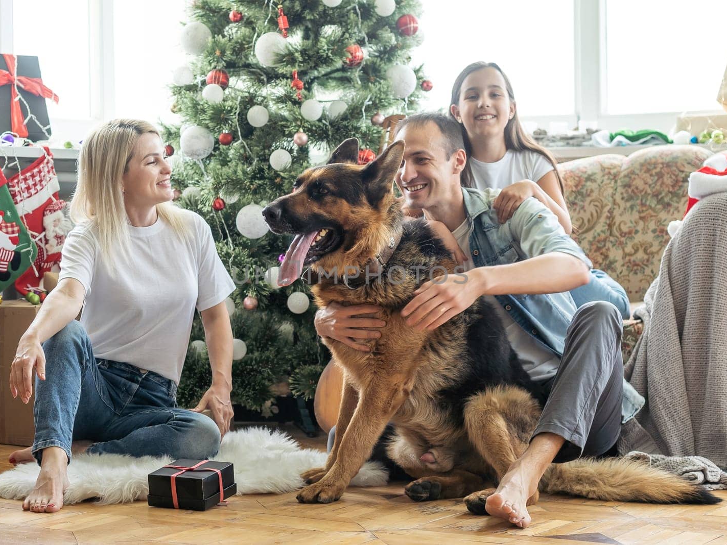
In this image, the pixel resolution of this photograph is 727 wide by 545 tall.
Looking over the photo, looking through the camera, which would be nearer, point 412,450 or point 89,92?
point 412,450

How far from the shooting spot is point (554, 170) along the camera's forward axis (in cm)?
308

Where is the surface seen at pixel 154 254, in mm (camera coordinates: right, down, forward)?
(-719, -63, 2482)

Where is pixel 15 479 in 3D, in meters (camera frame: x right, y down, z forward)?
(-1.04, 0.62, 2.14)

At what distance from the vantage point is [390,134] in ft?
10.7

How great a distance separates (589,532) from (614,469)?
393 mm

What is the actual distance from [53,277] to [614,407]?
240 centimetres

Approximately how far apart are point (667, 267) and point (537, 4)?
8.99 feet

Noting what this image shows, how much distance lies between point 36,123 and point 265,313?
5.12 ft

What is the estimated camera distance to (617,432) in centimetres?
217

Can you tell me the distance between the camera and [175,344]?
2466 millimetres

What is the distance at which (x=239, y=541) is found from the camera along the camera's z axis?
1669 millimetres

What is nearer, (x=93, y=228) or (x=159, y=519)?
(x=159, y=519)

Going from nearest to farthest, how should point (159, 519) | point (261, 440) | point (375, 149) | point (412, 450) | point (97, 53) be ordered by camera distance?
point (159, 519), point (412, 450), point (261, 440), point (375, 149), point (97, 53)

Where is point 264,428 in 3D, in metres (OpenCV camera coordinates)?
(-0.39, 0.62, 2.89)

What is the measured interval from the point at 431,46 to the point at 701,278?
9.01 ft

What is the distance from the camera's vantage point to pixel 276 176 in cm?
331

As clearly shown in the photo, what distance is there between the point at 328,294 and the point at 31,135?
2375 millimetres

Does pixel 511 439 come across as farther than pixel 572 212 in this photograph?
No

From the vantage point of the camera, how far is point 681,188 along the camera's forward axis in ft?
11.0

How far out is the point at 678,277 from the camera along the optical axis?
2.50 metres

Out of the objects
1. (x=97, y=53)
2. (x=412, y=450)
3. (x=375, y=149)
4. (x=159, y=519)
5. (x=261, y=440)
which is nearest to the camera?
(x=159, y=519)

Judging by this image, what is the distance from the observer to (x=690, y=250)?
2473mm
